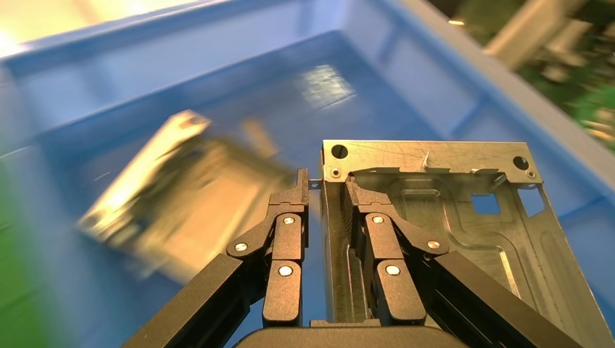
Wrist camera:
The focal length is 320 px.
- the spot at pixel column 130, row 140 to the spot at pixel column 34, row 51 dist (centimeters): 8.6
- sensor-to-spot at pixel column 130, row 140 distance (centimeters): 27.3
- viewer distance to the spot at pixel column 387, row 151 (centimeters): 16.4
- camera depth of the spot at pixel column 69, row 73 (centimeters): 23.9
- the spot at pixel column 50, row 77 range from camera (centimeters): 23.3
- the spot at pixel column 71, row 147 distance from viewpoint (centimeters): 25.6
